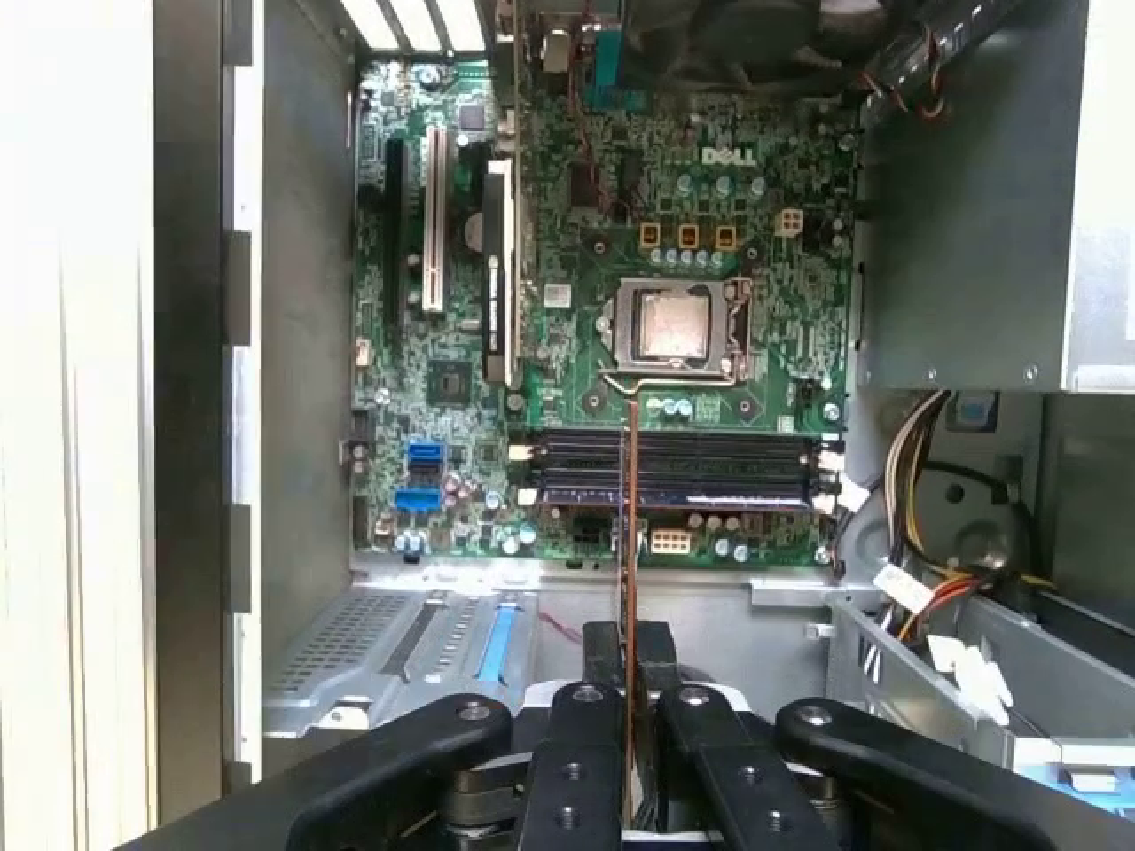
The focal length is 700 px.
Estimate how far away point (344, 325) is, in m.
0.340
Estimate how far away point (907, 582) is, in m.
0.329
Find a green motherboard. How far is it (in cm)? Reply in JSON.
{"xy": [683, 231], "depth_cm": 33.8}
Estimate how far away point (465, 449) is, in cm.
35.3
